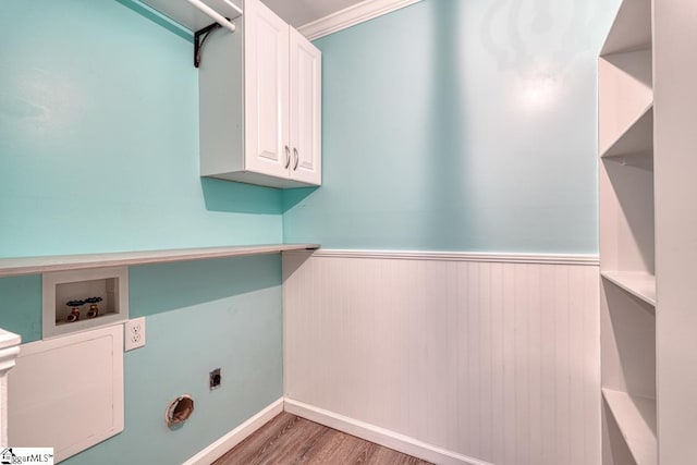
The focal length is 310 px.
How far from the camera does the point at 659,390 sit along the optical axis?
672 mm

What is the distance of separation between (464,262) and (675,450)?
971 mm

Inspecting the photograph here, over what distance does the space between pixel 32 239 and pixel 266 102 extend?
106 cm

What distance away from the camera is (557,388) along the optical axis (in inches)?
53.7

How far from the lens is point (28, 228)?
1.06 m

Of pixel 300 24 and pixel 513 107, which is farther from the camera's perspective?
pixel 300 24

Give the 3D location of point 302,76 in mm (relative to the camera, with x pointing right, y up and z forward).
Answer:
(-266, 896, 1795)

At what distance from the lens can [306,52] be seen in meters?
1.83

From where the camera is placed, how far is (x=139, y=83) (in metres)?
1.35

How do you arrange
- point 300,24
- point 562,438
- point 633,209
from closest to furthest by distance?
point 633,209
point 562,438
point 300,24

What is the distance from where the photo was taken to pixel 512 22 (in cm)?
146

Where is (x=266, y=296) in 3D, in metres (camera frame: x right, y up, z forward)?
(-0.53, -0.41, 1.99)

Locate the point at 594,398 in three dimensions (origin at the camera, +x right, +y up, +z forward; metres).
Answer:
(1.03, -0.69, 1.31)

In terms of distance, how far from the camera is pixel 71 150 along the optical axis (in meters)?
1.15

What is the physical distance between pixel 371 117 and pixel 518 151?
2.63 ft

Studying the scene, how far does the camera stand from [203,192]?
1.61 m

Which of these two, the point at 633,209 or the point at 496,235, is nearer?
the point at 633,209

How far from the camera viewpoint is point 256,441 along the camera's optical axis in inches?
70.7

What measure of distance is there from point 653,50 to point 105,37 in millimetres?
1767

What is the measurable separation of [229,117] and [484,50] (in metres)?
1.27

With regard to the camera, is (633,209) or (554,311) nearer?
(633,209)

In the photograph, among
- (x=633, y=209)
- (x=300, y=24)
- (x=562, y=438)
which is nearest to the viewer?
(x=633, y=209)

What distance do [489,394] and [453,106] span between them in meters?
1.43
